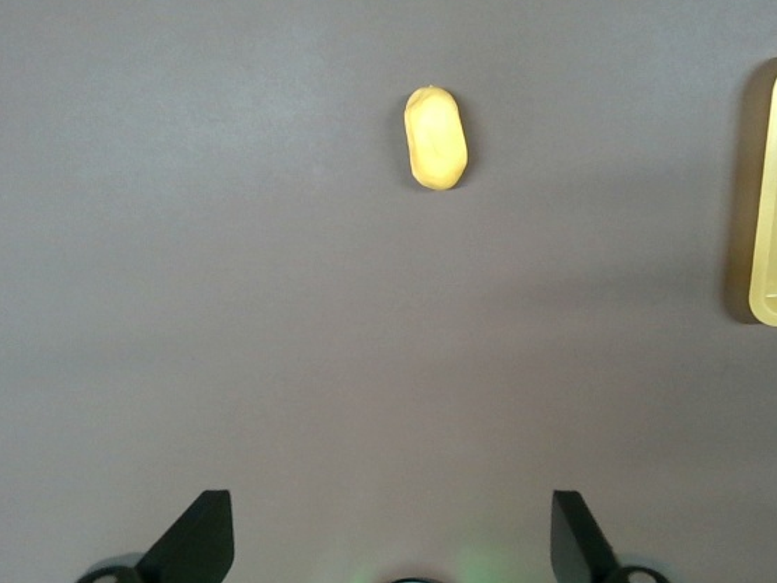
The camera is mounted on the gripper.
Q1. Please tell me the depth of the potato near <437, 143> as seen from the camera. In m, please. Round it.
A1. 0.48 m or so.

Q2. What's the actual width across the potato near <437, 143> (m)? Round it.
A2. About 0.05 m.

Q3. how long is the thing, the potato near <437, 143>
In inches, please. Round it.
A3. Looks like 4 in.

